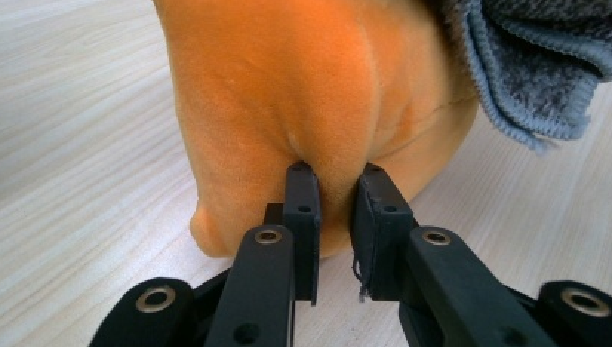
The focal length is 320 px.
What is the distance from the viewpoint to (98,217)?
156 millimetres

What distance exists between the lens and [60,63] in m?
0.22

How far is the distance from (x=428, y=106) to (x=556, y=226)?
0.397ft

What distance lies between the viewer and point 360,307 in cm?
14.2

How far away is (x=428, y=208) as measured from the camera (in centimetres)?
17.7

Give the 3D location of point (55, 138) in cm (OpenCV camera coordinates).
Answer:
(-14.3, -2.0, 18.2)

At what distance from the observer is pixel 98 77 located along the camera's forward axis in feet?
0.71

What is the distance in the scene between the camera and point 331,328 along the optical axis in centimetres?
13.6

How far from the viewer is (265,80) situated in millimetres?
99

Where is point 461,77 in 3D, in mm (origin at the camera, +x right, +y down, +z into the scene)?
(62, -38, 127)

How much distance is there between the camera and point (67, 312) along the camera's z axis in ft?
0.43

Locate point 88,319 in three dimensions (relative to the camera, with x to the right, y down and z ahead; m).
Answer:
(-0.088, 0.059, 0.129)

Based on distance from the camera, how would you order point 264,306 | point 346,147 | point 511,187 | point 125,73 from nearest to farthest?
point 264,306, point 346,147, point 511,187, point 125,73

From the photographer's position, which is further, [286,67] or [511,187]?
[511,187]

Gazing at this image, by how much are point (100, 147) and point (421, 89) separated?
0.17 m

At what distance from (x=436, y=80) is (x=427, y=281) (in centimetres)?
8.4

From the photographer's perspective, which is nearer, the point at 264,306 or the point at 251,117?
the point at 264,306

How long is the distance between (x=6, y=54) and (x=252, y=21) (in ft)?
0.78

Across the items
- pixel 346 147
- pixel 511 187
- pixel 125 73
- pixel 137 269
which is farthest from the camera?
pixel 125 73

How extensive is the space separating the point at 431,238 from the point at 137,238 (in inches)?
5.34

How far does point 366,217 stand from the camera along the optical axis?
0.270 ft

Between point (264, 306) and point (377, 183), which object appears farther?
point (377, 183)
